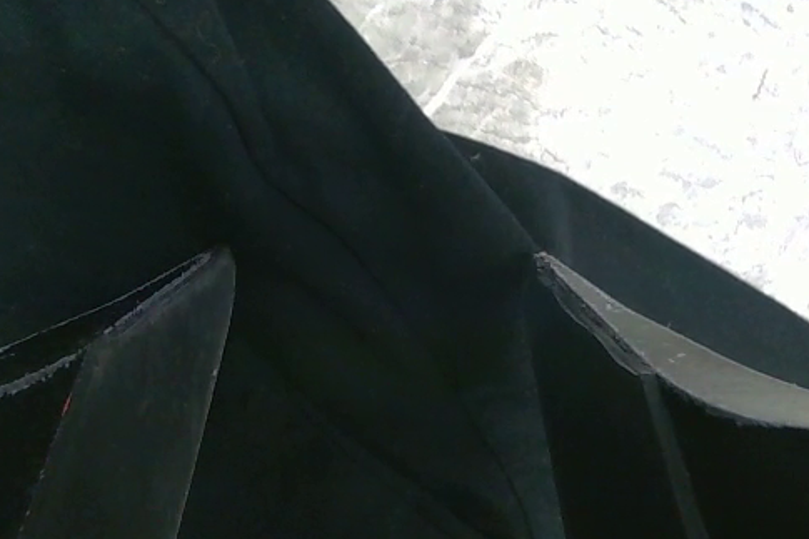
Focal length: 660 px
Q1. Tell me how far the end effector's fingertips are from the black cloth seen at 120,89.
(A) 0.03 m
(B) 0.02 m
(C) 0.07 m
A1. (C) 0.07 m

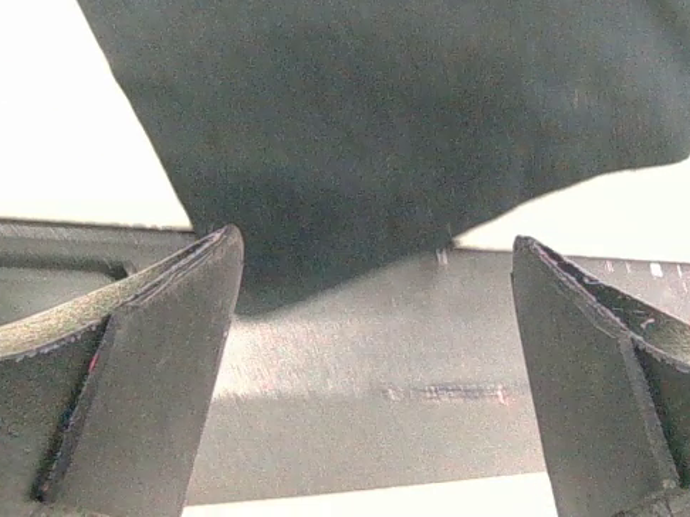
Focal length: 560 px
Q2. Tell me how far the end effector's fingertips are from the black cloth seen at 375,41.
(A) 0.02 m
(B) 0.07 m
(C) 0.04 m
A2. (B) 0.07 m

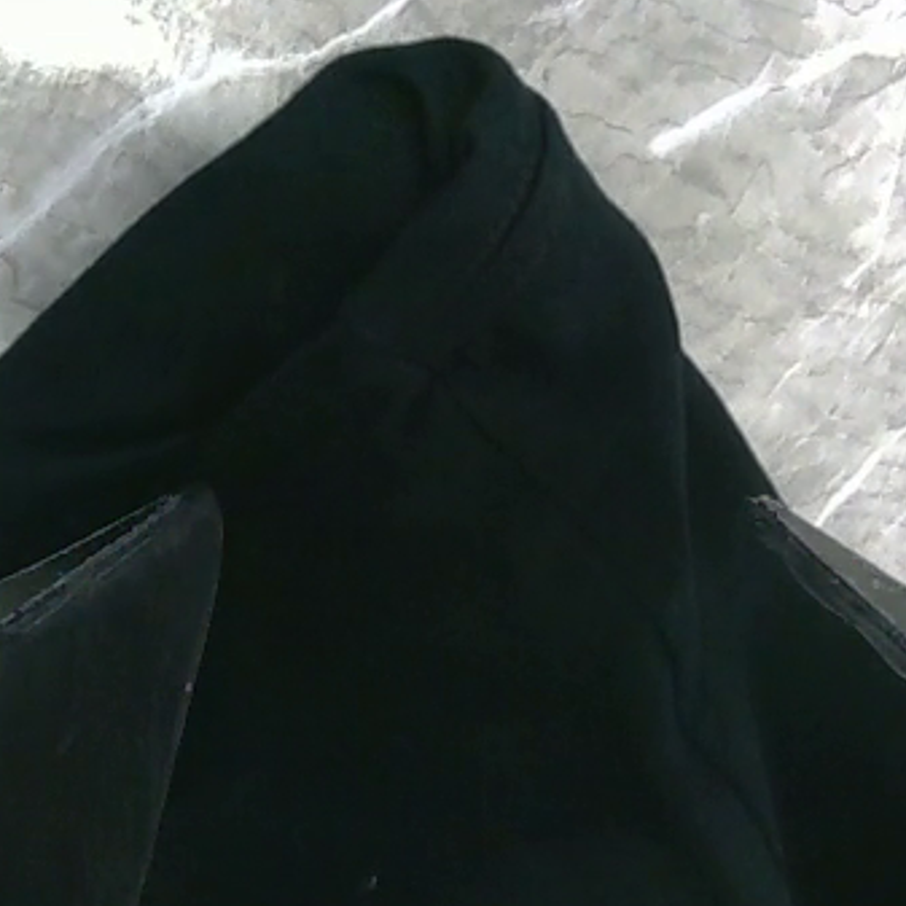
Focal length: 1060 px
Q3. Tell me how far the end effector's fingertips are from the black cloth seen at 552,748.
(A) 0.03 m
(B) 0.12 m
(C) 0.06 m
A3. (C) 0.06 m

